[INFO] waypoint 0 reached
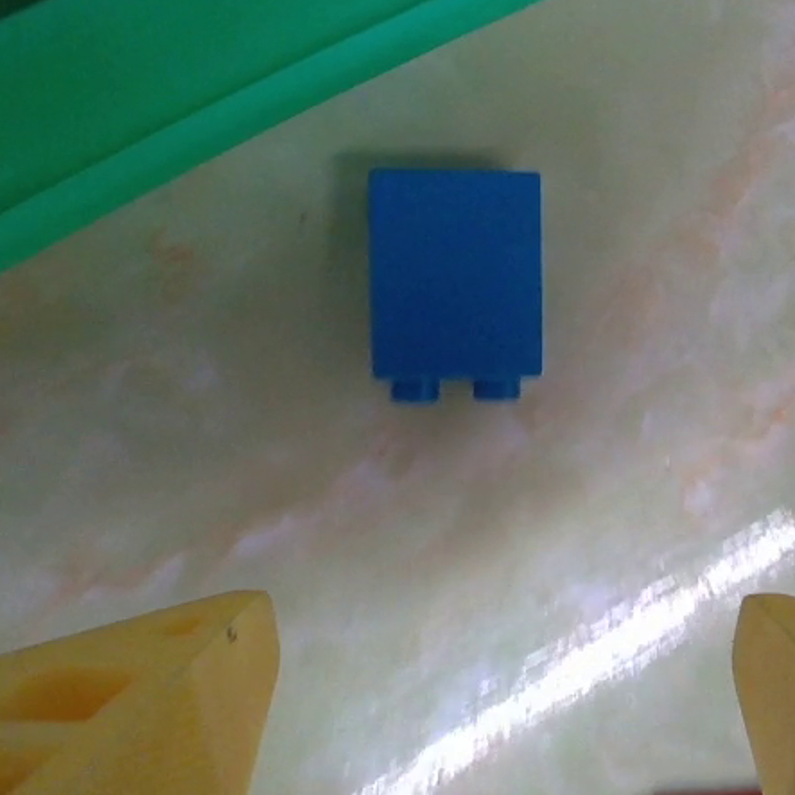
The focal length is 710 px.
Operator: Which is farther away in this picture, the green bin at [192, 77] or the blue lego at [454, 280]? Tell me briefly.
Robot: Probably the blue lego.
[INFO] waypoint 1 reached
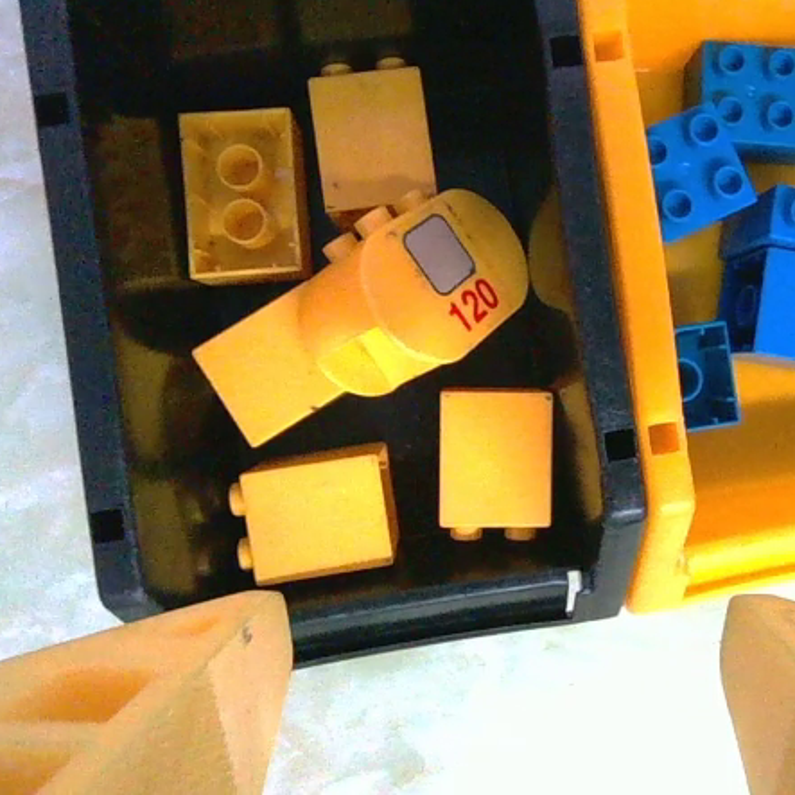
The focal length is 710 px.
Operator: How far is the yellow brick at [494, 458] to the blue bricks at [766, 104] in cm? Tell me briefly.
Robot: Somewhere around 13.8 cm.
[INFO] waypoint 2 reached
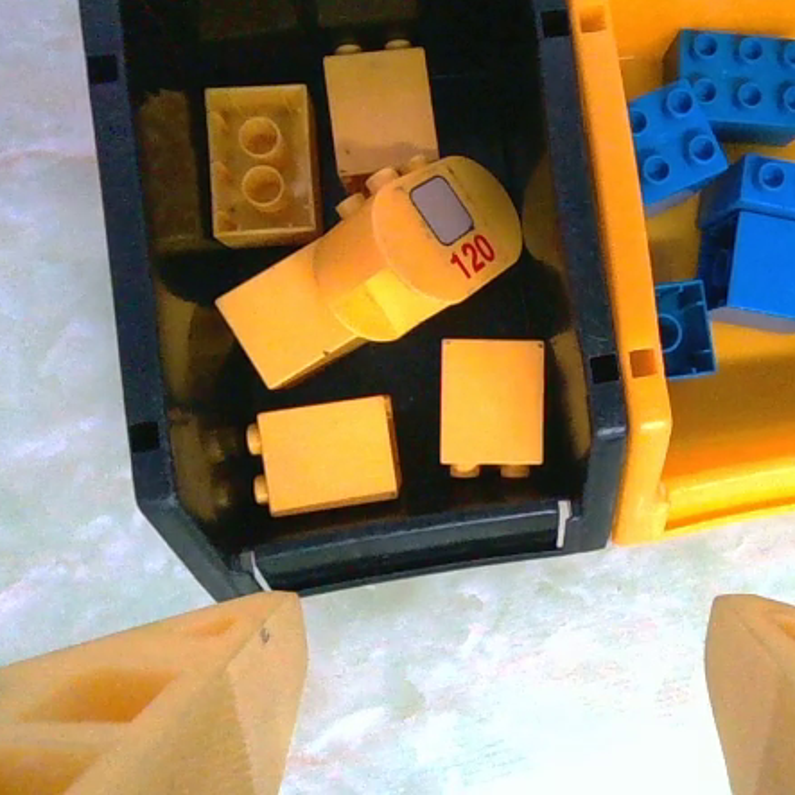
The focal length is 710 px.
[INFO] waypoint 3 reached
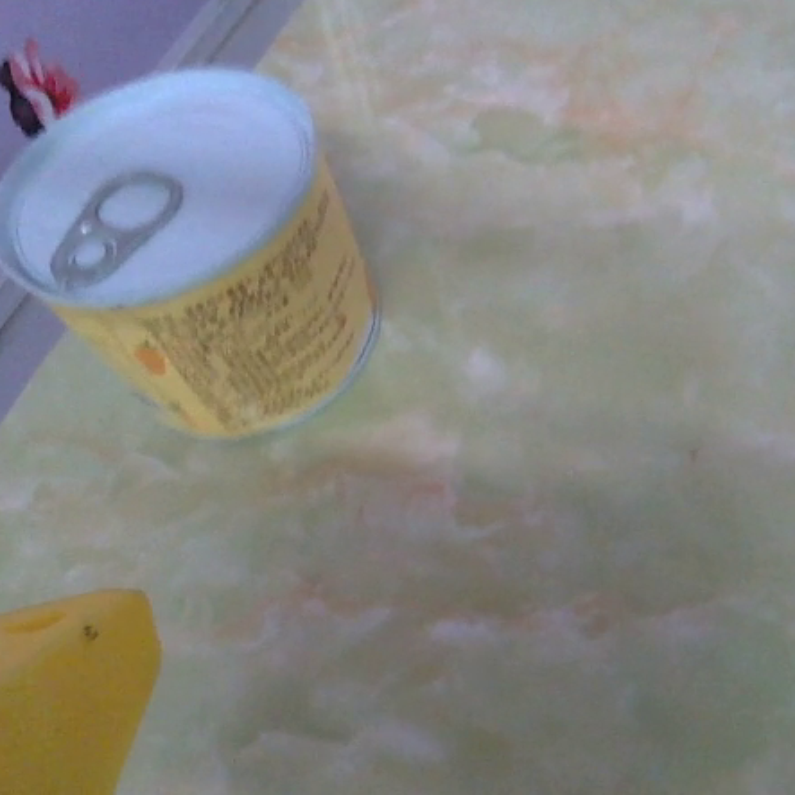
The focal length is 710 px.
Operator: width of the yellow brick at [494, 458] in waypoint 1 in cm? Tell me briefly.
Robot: The yellow brick at [494, 458] in waypoint 1: about 3.1 cm.
